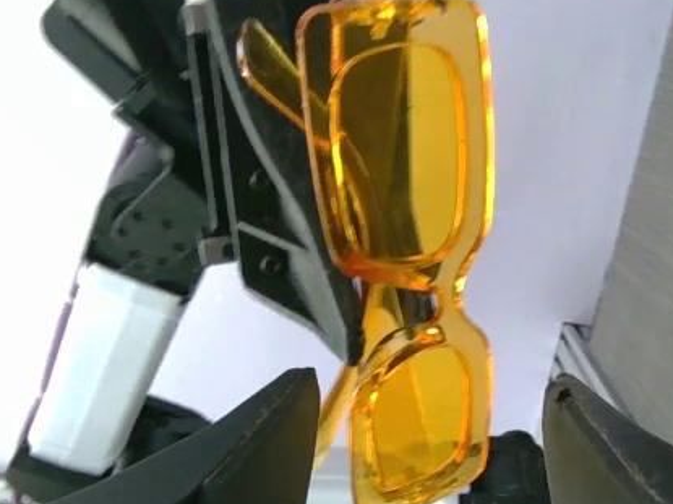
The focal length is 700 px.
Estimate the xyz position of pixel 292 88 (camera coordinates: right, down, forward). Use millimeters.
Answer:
(-12, -47, 210)

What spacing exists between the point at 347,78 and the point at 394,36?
0.014m

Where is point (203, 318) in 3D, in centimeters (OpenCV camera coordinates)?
(-14.6, 7.6, 81.8)

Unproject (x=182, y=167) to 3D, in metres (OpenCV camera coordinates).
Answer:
(-0.066, -0.037, 0.326)

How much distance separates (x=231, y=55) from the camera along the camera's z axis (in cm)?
21.8

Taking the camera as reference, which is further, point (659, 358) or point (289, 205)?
point (659, 358)

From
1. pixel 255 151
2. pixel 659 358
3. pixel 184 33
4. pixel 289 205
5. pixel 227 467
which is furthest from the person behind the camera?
pixel 659 358

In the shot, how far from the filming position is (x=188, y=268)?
0.359 metres

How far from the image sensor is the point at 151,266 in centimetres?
36.0

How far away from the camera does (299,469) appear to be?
0.423 ft

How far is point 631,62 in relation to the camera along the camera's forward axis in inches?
27.22

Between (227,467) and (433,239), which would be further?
(433,239)

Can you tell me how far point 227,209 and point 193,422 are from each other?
0.992 feet

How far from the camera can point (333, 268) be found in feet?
0.628

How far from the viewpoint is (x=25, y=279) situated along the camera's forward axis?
2.644 ft

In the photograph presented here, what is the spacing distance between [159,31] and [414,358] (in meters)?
0.188

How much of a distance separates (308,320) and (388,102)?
8.2 centimetres

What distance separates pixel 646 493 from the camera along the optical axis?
0.074m

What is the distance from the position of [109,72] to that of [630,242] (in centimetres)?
49.5

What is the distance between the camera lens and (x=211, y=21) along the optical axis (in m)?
0.226

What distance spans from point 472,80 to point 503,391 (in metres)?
0.746

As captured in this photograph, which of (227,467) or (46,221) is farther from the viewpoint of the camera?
(46,221)

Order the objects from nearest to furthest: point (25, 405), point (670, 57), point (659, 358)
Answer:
1. point (659, 358)
2. point (670, 57)
3. point (25, 405)
